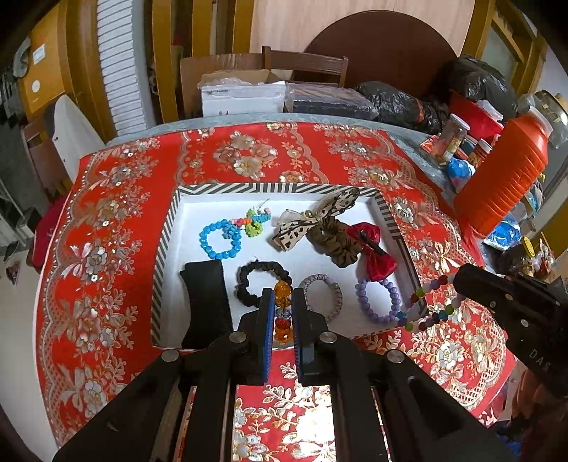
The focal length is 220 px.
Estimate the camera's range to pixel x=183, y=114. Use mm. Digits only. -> 864
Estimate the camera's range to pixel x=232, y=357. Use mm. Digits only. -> 69
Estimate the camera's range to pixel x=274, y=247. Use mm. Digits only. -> 296
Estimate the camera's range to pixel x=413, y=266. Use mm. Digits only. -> 265
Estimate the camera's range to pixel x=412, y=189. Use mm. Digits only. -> 427
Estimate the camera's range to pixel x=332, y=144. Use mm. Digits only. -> 480
